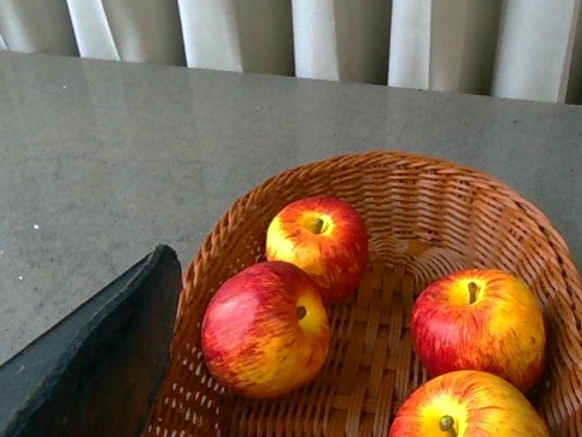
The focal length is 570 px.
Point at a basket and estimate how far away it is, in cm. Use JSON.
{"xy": [440, 217], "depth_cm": 44.2}
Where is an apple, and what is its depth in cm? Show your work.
Position in the image: (266, 319)
Edges: (245, 268), (282, 393)
Span in the image = √((282 - 245)² + (393 - 268)²) = 130 px
Real span ≈ 6.9 cm
Depth = focal length × real span / span in the image = 570 × 6.9 / 130 = 30.3 cm
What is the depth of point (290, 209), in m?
0.383
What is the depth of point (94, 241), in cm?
47.0
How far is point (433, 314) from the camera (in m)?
0.319
